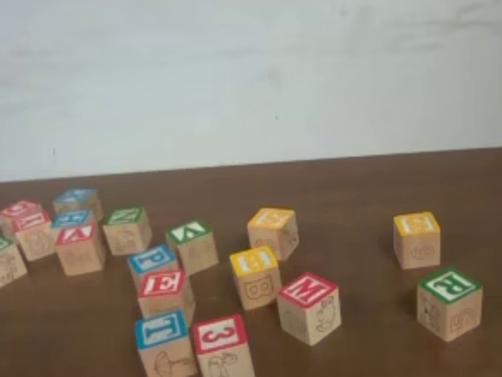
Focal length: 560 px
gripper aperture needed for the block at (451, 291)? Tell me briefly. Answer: About 3.8 cm across.
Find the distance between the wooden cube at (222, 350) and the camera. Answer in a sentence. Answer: That's 32.7 cm.
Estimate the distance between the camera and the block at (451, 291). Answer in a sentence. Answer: The camera is 34.7 cm from the block at (451, 291).
